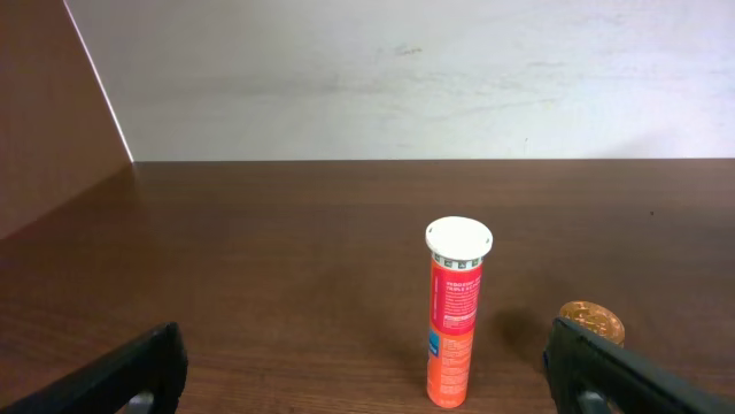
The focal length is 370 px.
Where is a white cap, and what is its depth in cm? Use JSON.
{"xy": [457, 236], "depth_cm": 18.8}
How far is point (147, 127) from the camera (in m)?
0.665
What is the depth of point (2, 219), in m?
0.496
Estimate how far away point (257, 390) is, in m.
0.275
